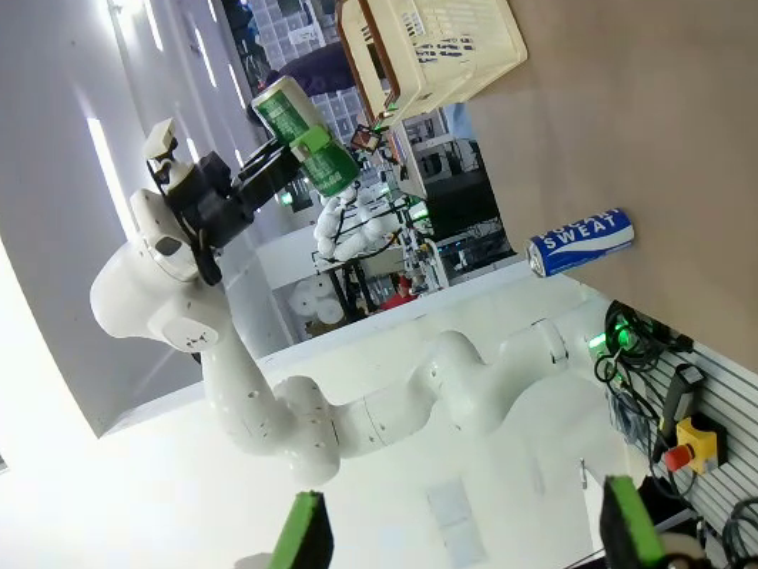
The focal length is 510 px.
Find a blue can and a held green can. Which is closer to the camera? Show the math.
Blue can: at (580, 243), depth ≈ 59.9 cm
Held green can: at (305, 134), depth ≈ 48.6 cm
Compare the depths: 48.6 < 59.9
Answer: held green can
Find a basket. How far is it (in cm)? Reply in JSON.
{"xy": [440, 43], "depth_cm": 63.8}
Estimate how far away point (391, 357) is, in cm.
197.1
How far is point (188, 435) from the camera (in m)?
1.98
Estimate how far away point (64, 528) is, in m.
2.00
